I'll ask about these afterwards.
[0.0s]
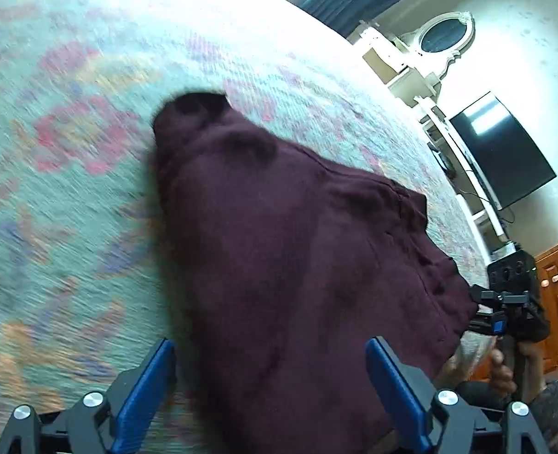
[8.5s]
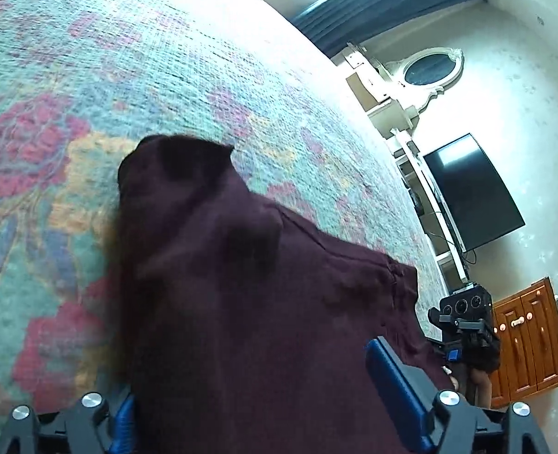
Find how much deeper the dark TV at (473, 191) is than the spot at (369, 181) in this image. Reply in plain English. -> My estimate is 0.980 m.
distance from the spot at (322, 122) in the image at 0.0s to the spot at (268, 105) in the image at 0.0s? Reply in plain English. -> Roughly 0.088 m.
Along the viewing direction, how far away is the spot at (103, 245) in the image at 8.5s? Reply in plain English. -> Close to 0.083 m.
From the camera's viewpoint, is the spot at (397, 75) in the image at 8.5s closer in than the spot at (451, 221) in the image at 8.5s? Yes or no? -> No
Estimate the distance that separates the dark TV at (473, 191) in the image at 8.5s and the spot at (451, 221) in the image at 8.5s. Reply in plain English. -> Just about 0.261 m.
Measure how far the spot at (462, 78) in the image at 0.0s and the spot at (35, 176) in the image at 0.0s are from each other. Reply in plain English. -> About 2.426 m, straight-line.
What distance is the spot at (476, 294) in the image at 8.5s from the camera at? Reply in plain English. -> Around 0.292 m.
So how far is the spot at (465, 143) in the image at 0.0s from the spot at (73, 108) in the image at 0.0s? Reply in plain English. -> Approximately 1.948 m.
